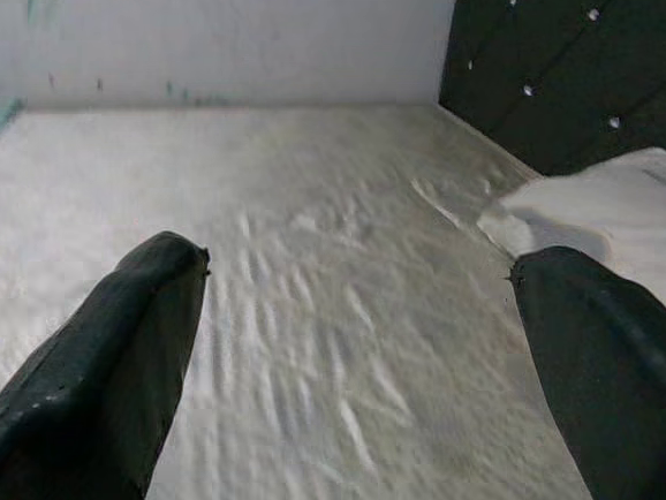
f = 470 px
Question: From the viewpoint of this shot, is the surface at 585,454 under 5.2 cm away?
Answer: no

Question: I'm checking: the surface at 83,278 further than 100 cm from the camera?
Answer: no

Question: How far away does the surface at 299,364 sit from the point where this was shot in centimetres? No need to be exact. Reply in plain English.
Answer: It's 57 cm away.

Question: How far back from the lens is the surface at 320,342 in centimetres? No need to be exact. Reply in plain English.
Answer: It's about 60 cm away.

Question: From where this photo was taken, how far away is the surface at 266,292 in centimetres? No need to be exact. Reply in plain English.
Answer: Around 68 cm.

Question: If I'm looking through this camera, how far away is the surface at 516,283 in centimetres? No need to be exact. Reply in plain English.
Answer: Roughly 10 cm.

